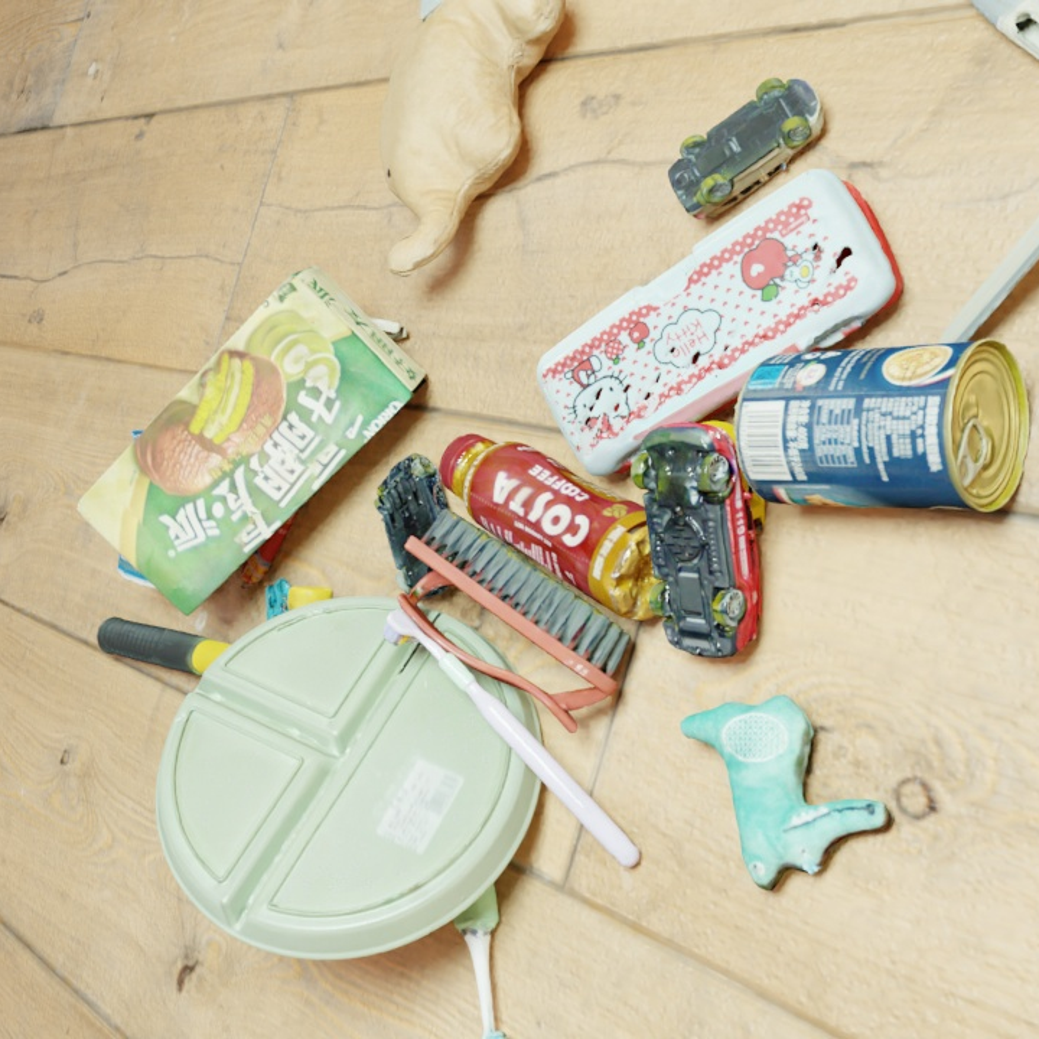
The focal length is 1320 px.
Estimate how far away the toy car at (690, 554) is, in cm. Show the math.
Opposite edges: (684, 424), (731, 657)
Physical size across the line of sight ~ 12.0 cm
Size in pixels = sqrt((731 - 684)**2 + (657 - 424)**2) = 238 px
Distance from the camera = focal length * physical size / size in pixels = 1320 * 12.0 / 238 = 66.6 cm
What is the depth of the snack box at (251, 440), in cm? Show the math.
Opposite edges: (122, 565), (370, 317)
Physical size across the line of sight ~ 24.4 cm
Size in pixels = sqrt((370 - 122)**2 + (565 - 317)**2) = 351 px
Distance from the camera = focal length * physical size / size in pixels = 1320 * 24.4 / 351 = 91.8 cm
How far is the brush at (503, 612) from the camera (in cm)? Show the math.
Opposite edges: (403, 545), (618, 692)
Physical size across the line of sight ~ 14.7 cm
Size in pixels = sqrt((618 - 403)**2 + (692 - 545)**2) = 260 px
Distance from the camera = focal length * physical size / size in pixels = 1320 * 14.7 / 260 = 74.6 cm
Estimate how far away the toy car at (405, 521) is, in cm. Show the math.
Opposite edges: (396, 463), (428, 571)
Physical size across the line of sight ~ 7.2 cm
Size in pixels = sqrt((428 - 396)**2 + (571 - 463)**2) = 113 px
Distance from the camera = focal length * physical size / size in pixels = 1320 * 7.2 / 113 = 84.1 cm
